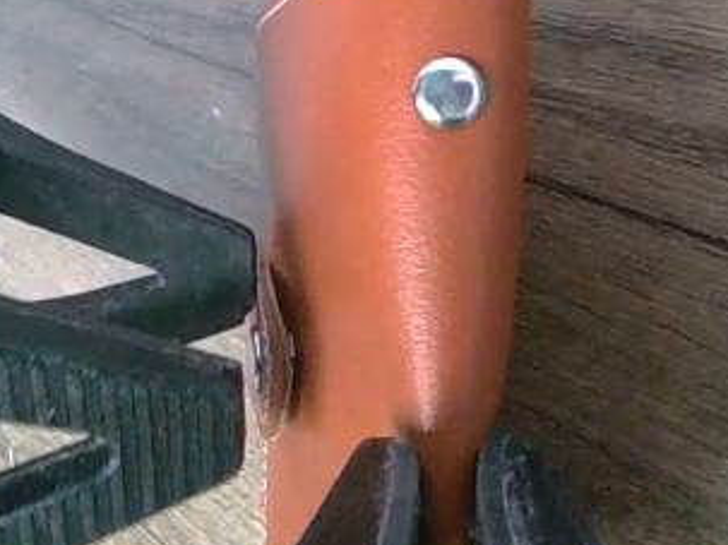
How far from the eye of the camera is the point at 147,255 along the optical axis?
0.469 feet

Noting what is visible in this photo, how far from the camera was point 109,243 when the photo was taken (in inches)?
5.58

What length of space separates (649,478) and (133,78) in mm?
140

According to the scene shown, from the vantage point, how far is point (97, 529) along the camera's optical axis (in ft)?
0.39

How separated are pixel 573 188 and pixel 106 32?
12.9 cm

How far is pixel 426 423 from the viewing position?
0.09 metres

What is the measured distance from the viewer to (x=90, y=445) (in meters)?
0.12

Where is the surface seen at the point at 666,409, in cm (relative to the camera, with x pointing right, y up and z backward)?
(3.9, -1.8, -12.2)

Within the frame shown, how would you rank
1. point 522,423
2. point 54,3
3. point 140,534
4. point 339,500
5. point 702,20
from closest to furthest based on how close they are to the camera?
point 339,500
point 702,20
point 522,423
point 140,534
point 54,3

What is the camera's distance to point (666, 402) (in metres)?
0.12

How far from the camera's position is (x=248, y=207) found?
0.18 metres

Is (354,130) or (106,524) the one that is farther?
(106,524)

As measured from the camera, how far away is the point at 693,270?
0.12 metres

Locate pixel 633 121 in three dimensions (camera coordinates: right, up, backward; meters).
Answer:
(0.036, 0.020, -0.123)

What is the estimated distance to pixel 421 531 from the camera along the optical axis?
0.289ft

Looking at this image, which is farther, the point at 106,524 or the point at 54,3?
the point at 54,3

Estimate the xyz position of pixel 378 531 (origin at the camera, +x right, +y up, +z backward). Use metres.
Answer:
(0.001, -0.020, -0.076)

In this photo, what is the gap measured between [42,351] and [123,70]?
119 millimetres

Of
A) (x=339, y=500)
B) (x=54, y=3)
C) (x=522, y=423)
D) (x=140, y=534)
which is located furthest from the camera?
(x=54, y=3)

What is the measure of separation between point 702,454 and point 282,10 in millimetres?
76

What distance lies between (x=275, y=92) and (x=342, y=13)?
25 mm

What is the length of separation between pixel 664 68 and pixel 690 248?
0.078 ft

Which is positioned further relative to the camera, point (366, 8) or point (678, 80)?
point (678, 80)
